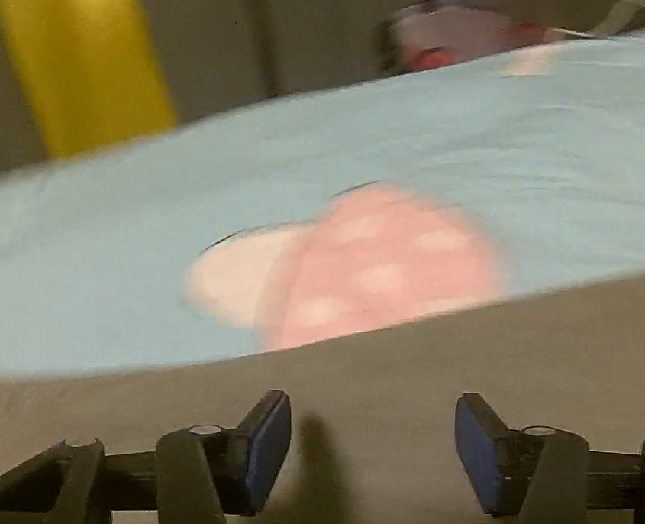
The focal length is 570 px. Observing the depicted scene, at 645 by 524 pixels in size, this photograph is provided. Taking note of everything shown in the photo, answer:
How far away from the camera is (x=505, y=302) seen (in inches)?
9.39

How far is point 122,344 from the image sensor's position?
0.272 m

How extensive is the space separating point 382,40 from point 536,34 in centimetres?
31.7

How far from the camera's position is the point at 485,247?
0.873 feet

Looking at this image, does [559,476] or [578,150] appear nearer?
[559,476]

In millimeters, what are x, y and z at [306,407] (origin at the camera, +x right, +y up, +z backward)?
(-7, -56, -215)

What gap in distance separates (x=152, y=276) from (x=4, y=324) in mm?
100

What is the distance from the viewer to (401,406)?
8.27 inches

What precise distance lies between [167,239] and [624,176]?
266 millimetres

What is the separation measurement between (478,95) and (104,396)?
323 millimetres

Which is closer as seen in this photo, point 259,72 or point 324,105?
point 324,105

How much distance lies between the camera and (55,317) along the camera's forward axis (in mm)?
297

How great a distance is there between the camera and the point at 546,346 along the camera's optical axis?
21.9cm

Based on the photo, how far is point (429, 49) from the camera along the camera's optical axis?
1008mm

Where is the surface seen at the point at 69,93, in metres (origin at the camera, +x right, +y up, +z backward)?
(-0.505, 0.331, -1.023)

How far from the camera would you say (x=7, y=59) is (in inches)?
38.09

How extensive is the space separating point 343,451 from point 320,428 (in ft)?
0.045

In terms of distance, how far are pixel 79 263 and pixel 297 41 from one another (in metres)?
0.862

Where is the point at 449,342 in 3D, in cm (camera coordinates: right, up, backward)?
(5.2, -3.3, -22.9)

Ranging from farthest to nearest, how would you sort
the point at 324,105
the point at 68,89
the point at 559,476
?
the point at 68,89, the point at 324,105, the point at 559,476

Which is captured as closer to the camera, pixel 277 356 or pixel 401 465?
pixel 401 465

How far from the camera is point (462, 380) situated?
0.214 meters

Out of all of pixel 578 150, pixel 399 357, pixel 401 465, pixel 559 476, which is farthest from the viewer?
pixel 578 150
